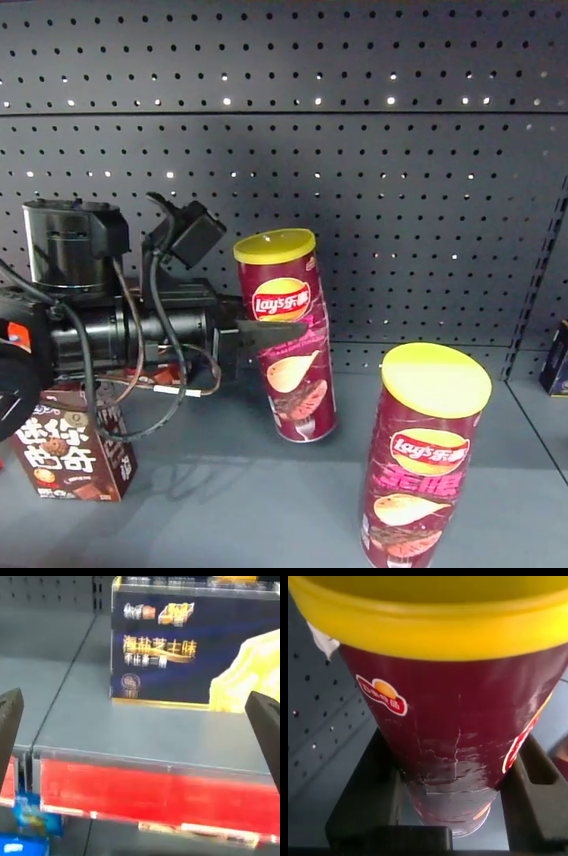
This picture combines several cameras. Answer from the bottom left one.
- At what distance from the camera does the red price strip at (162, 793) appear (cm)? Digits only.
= 21.7
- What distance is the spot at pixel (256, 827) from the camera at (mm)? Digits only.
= 222
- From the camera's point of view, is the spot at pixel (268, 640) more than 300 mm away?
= nope
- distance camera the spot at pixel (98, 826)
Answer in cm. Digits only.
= 60.0
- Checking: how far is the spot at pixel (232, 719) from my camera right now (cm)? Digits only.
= 26.6
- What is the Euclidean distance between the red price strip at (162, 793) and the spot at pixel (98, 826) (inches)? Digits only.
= 17.0
